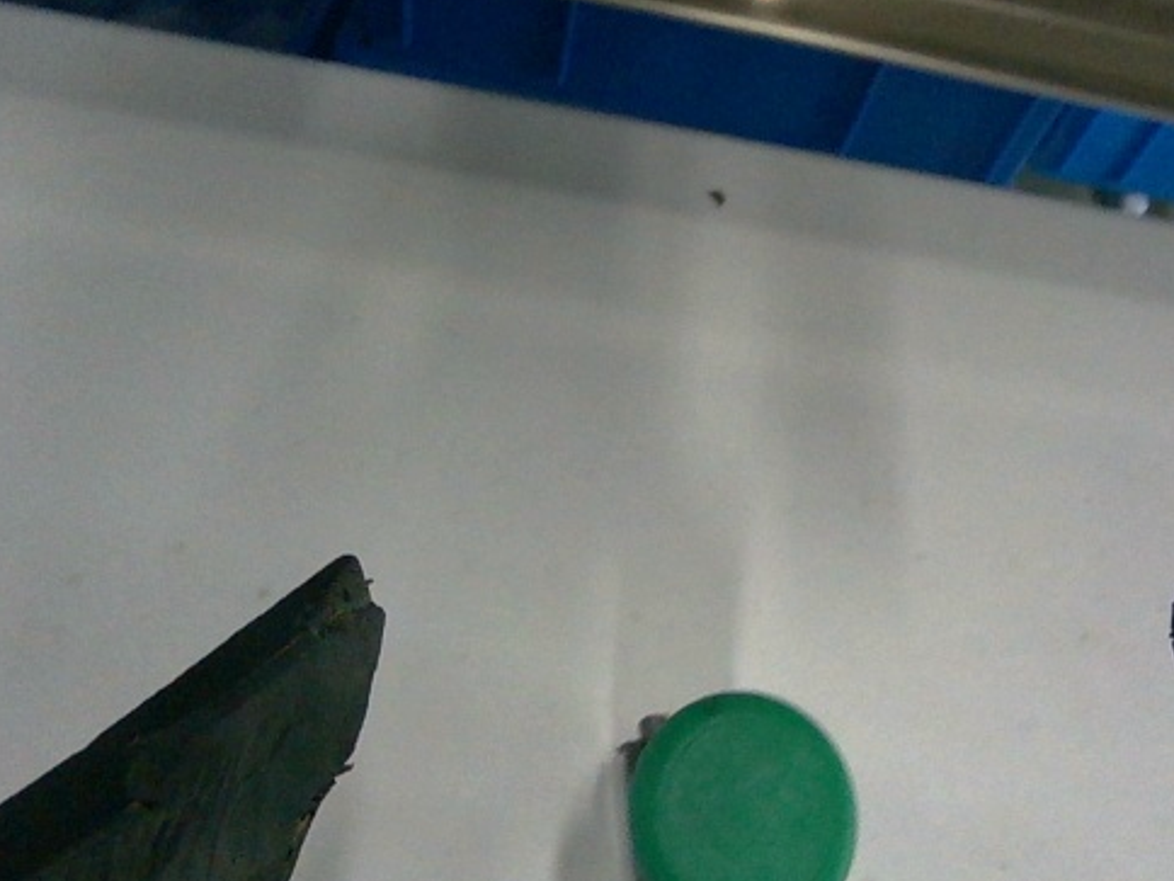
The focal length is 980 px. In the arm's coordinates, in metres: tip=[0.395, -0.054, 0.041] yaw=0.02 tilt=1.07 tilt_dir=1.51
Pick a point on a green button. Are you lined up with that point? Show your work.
Green button: pixel (741, 811)
Where the gripper would land, going straight down: (686, 722)
Offset right in the picture ≈ 0.010 m
Offset up in the picture ≈ -0.013 m
Picture right, in the arm's axes = (cos(yaw), sin(yaw)) = (cos(0.02), sin(0.02)) = (1.000, 0.020)
Picture up, in the arm's axes = (-sin(yaw), cos(yaw)) = (-0.020, 1.000)
Move = offset right · picture right + offset up · picture up = 0.010 · (1.000, 0.020) + (-0.013) · (-0.020, 1.000) = (0.010, -0.013) m
New position = tip + move = (0.395, -0.054) + (0.010, -0.013) = (0.405, -0.067) m
Distance to move = √(0.010² + (-0.013)²) = 0.016 m
Lined up (within 0.02 m)? 0.016 < 0.02, so yes
